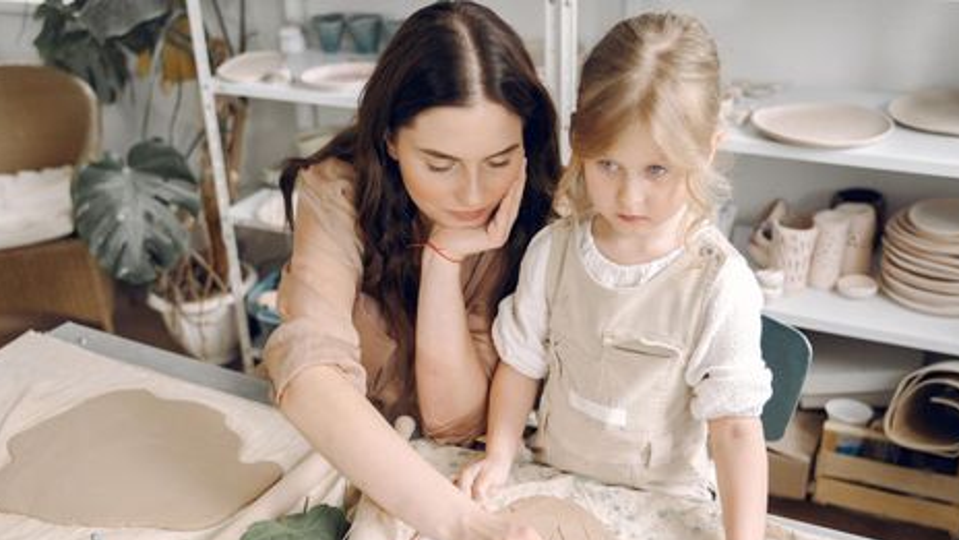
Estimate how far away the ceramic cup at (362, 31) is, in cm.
244.3
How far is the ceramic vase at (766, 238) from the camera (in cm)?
211.5
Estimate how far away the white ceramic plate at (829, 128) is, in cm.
188.5
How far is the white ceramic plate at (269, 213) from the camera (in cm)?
252.3
